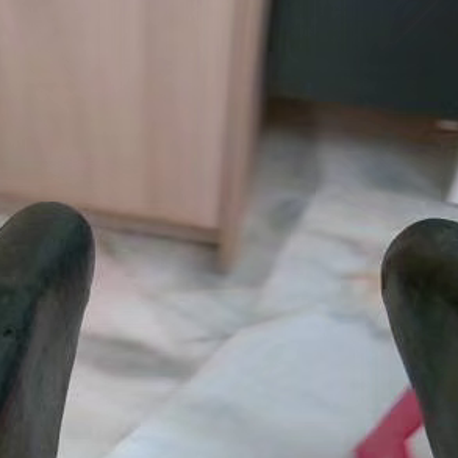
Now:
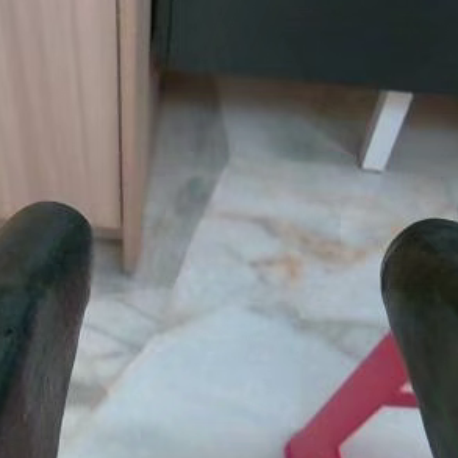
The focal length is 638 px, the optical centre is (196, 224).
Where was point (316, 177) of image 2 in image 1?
[403, 207]
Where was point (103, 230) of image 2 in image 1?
[203, 231]
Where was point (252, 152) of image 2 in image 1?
[344, 181]
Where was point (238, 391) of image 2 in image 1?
[315, 384]
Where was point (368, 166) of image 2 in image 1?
[452, 201]
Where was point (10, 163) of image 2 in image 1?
[132, 162]
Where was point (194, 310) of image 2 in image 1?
[280, 310]
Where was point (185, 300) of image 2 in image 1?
[272, 302]
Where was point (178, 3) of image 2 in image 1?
[287, 36]
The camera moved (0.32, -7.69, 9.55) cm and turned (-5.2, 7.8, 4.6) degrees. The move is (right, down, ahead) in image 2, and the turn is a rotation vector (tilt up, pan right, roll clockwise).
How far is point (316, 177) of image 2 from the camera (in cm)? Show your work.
Same point in image 1: (403, 207)
Lens distortion: small
Corrected for the turn = (403, 207) rotated by (5.2, -7.8, -4.6) degrees = (307, 138)
Disparity in y = 138 − 177 = -39 px
Pixels from centre = 138 − 224 = -86 px
Depth = (focal length × move down − pixels from centre × move ahead) / disparity = (638 × (-7.69) − (-86) × 9.55) / (-39) = (-4906.22 − (-821.3)) / (-39) = -4084.92 / (-39) = 104.7 cm
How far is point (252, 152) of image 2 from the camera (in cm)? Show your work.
Same point in image 1: (344, 181)
Lens distortion: small
Corrected for the turn = (344, 181) rotated by (5.2, -7.8, -4.6) degrees = (250, 116)
Disparity in y = 116 − 152 = -36 px
Pixels from centre = 116 − 224 = -108 px
Depth = (focal length × move down − pixels from centre × move ahead) / disparity = (638 × (-7.69) − (-108) × 9.55) / (-36) = (-4906.22 − (-1031.4)) / (-36) = -3874.82 / (-36) = 107.6 cm
